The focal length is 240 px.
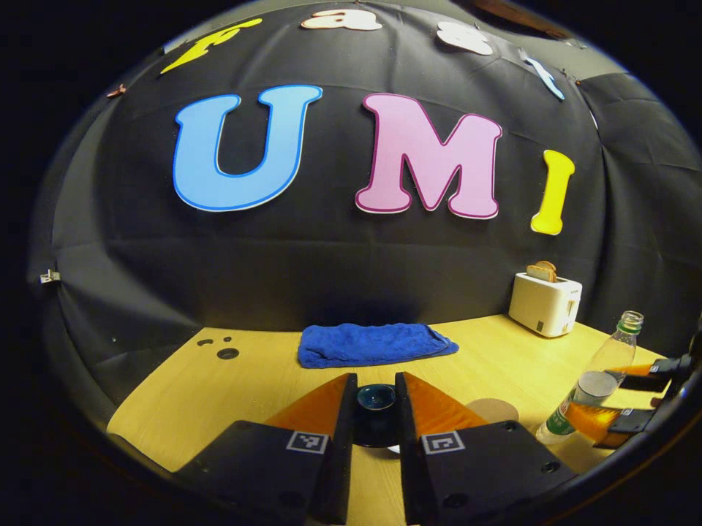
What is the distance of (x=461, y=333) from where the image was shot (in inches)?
20.14

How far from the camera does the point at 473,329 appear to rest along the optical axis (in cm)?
52.8

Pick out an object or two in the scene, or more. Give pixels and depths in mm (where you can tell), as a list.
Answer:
- bottle (590, 394)
- teacup lid (375, 399): 112 mm
- blue towel (374, 343): 480 mm
- coaster (492, 409): 238 mm

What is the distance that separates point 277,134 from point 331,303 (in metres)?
0.422

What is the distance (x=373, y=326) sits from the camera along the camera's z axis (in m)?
0.550

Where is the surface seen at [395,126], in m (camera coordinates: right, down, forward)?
(0.083, -0.314, 0.388)

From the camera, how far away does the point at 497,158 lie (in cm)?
41.9

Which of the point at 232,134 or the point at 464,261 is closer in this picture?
the point at 232,134

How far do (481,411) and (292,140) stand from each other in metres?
0.614

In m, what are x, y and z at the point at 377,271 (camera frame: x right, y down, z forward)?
(0.057, 0.021, 0.495)

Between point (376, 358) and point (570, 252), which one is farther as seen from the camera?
point (570, 252)

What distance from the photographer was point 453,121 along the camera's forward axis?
392mm

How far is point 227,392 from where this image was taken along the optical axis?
292mm

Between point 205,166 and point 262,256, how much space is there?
241mm

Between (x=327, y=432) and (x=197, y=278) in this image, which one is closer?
(x=327, y=432)

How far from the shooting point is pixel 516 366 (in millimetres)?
336

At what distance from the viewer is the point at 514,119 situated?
0.374m

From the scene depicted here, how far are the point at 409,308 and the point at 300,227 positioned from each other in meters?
0.334
